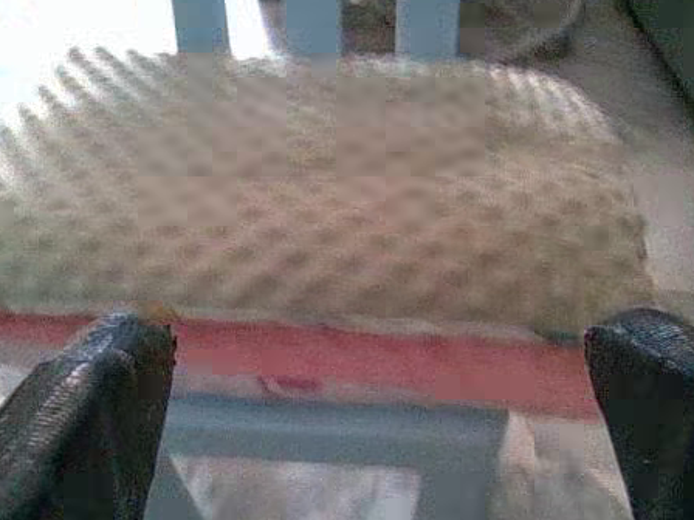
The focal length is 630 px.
estimated depth of the point at (141,285) (centimeters): 32.7
estimated depth of the point at (428,511) (centimeters): 47.3
estimated depth of the point at (330,489) (centimeters): 66.9
estimated depth of the point at (377,73) (centimeters): 46.6
estimated depth of the point at (287,491) (centimeters): 67.0
estimated depth of the point at (539,92) (centimeters): 45.0
the point at (157,203) distance from viewpoint (centimeters): 35.2
